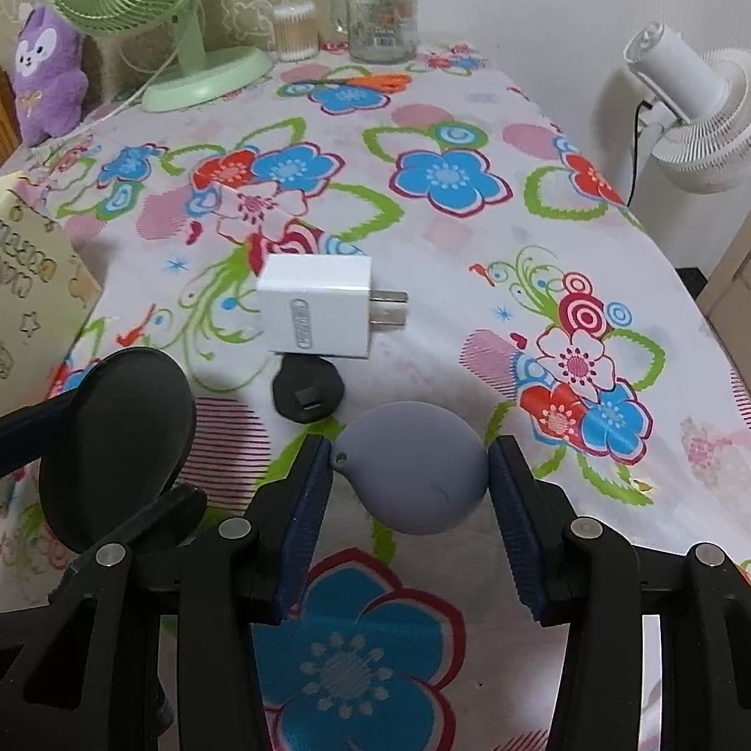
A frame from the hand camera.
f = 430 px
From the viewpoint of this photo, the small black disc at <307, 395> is 17 cm away.
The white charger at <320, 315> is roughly 4 cm across.
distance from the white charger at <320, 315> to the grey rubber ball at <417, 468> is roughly 8 cm
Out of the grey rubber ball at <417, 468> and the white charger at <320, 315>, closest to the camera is the grey rubber ball.
